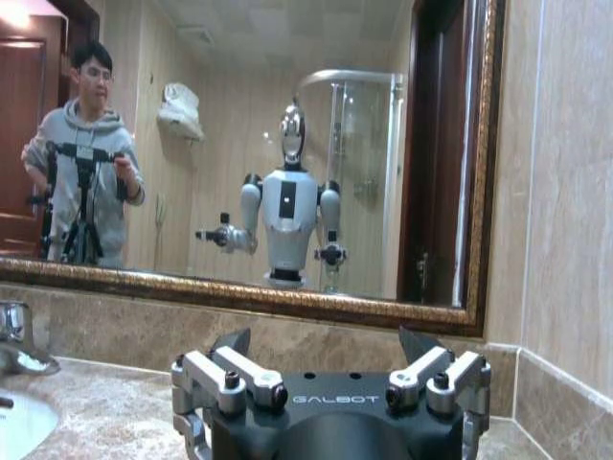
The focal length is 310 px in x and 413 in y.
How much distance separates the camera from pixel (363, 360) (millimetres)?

610 millimetres.

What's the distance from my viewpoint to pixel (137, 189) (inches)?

50.0 inches.

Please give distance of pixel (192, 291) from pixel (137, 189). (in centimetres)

80.4 centimetres.

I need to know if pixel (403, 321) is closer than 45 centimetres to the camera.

No.

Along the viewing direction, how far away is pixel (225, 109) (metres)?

1.907 metres.

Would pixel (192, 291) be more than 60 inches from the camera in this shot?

No.

